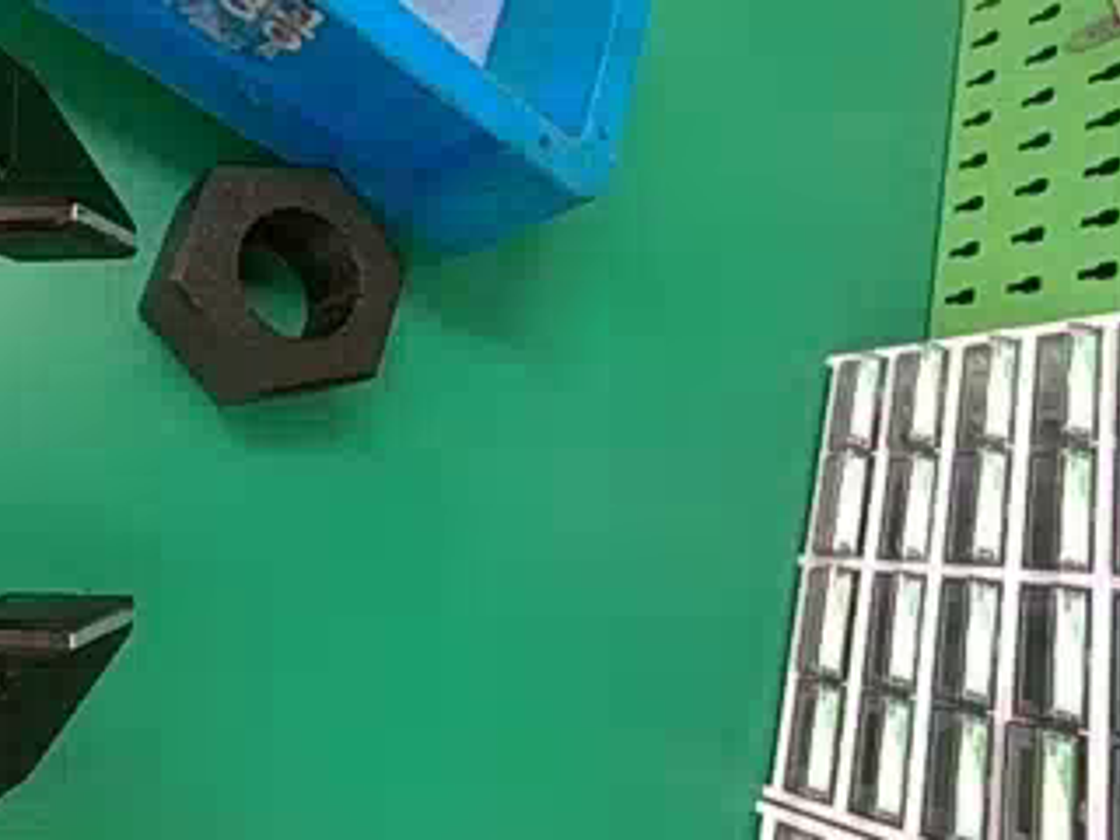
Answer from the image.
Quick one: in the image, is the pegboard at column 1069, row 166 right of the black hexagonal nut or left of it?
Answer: right
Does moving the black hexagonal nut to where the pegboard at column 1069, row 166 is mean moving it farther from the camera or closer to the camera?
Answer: farther
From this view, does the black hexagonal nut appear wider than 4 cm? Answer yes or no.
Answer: Yes
